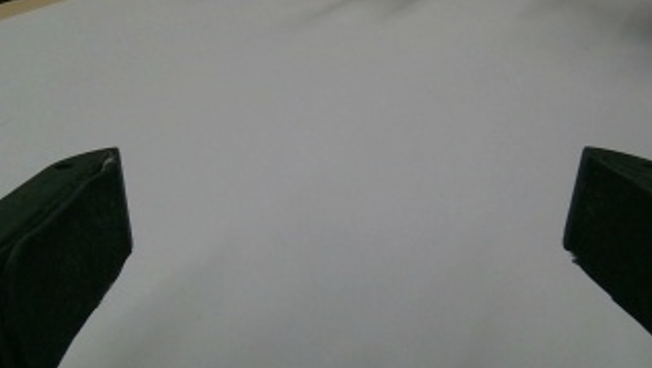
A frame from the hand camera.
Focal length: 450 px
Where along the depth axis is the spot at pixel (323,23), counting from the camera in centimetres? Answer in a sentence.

It's about 33.8 cm away.

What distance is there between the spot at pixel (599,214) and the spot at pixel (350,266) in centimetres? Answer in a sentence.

It comes to 10.1 cm.

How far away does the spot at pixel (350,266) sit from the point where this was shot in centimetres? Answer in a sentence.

Its depth is about 17.3 cm.

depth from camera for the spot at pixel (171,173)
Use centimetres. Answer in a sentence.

Its depth is about 21.0 cm.

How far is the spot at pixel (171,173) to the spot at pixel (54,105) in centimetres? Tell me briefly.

Somewhere around 9.9 cm.

